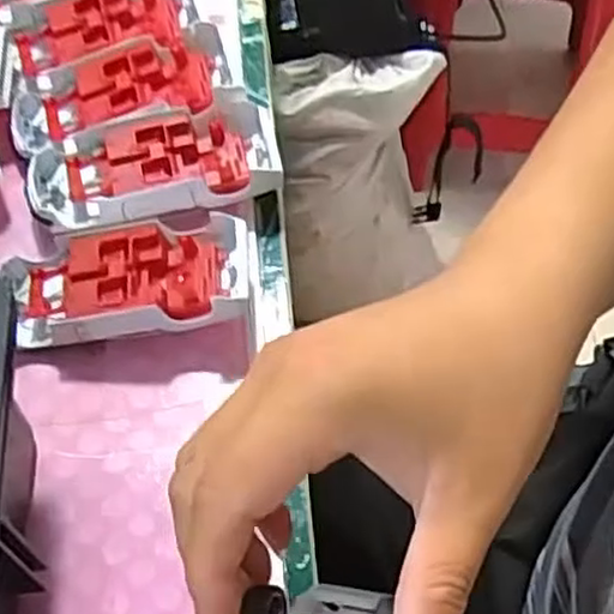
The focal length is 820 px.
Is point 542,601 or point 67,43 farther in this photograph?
point 67,43

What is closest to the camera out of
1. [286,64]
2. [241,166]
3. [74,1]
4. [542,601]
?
[542,601]

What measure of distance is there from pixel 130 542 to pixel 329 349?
0.617 feet

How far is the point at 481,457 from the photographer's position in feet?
0.753

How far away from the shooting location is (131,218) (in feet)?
1.479

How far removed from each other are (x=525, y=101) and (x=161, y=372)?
130.1cm

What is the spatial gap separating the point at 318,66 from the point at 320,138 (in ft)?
0.257

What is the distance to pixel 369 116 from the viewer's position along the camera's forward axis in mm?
894

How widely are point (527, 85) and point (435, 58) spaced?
66.9 centimetres

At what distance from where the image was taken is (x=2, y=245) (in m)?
0.461

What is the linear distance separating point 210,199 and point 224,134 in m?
0.045

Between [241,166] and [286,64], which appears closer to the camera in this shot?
[241,166]

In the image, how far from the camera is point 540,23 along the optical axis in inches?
60.74

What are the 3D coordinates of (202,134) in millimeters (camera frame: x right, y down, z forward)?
(-56, -91, 478)

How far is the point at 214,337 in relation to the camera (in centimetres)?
41.9

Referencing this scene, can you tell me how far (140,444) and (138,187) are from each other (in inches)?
5.23

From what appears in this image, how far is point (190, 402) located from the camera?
40.4cm

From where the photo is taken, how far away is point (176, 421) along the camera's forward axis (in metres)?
0.398

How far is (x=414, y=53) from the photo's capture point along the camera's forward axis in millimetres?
931

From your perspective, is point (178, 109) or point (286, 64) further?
point (286, 64)

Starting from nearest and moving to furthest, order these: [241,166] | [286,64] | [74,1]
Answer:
[241,166] < [74,1] < [286,64]

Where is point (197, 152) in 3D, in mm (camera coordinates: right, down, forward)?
(-58, -80, 469)

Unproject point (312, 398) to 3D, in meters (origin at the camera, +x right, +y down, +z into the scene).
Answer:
(0.002, 0.025, 0.220)
